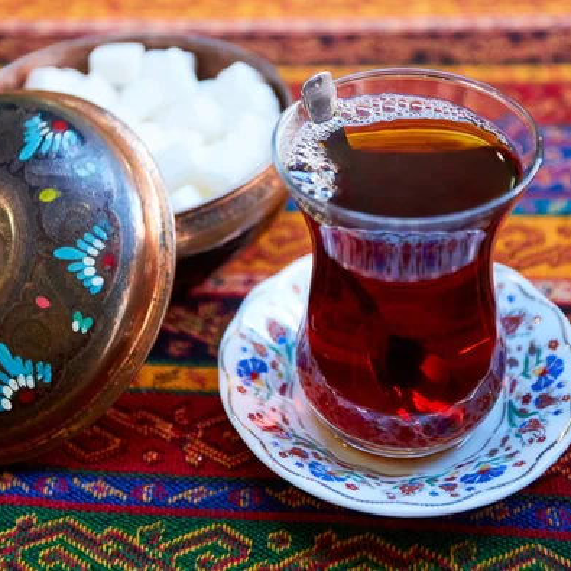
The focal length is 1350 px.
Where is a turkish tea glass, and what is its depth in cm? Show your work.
Position in the image: (406, 286)
Opposite edges: (389, 454), (427, 73)
Apparent span = sqrt((427 - 389)**2 + (454 - 73)**2) = 383 px
True span ~ 9.6 cm
Distance = focal length * true span / apparent span = 1350 * 9.6 / 383 = 33.8 cm
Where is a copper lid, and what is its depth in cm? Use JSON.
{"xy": [3, 275], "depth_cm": 36.3}
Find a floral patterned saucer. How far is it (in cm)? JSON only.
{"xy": [418, 479], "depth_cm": 34.5}
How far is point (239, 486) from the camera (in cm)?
37.2
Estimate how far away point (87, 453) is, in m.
0.385
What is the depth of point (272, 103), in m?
0.448
